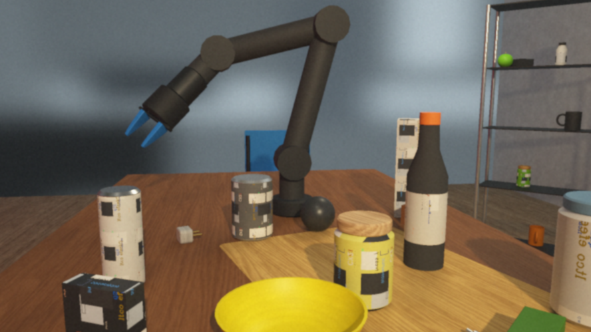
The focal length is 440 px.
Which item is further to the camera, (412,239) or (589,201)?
(412,239)

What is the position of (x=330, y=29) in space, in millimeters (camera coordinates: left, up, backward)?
(-71, 277, -902)

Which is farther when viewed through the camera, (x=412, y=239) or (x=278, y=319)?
(x=412, y=239)

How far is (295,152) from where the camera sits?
0.930 metres

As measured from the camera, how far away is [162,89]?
0.912m

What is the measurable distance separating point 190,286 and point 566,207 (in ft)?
1.560

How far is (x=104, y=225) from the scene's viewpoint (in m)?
0.567

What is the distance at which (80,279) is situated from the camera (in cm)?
45.2

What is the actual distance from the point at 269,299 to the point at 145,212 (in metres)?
0.561

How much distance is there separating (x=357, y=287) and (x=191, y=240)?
0.360m

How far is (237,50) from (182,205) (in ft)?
1.253

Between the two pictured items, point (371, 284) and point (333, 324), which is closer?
point (333, 324)

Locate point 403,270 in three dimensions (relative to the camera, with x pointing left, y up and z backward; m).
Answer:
(-0.160, -0.154, -0.657)

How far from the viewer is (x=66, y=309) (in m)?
0.448

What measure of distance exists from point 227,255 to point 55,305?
254mm

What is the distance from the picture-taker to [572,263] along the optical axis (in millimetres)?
493

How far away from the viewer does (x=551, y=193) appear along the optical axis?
2.129 m

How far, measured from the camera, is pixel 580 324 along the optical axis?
0.492 meters

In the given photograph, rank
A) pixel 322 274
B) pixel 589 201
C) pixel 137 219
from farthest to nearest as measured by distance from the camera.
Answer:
pixel 322 274 → pixel 137 219 → pixel 589 201

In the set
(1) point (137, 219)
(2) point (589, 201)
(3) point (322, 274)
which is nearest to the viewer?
(2) point (589, 201)

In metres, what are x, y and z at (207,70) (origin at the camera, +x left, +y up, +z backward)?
(0.186, 0.203, -0.948)

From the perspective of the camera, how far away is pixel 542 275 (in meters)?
0.639

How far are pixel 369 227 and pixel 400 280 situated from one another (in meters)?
0.155
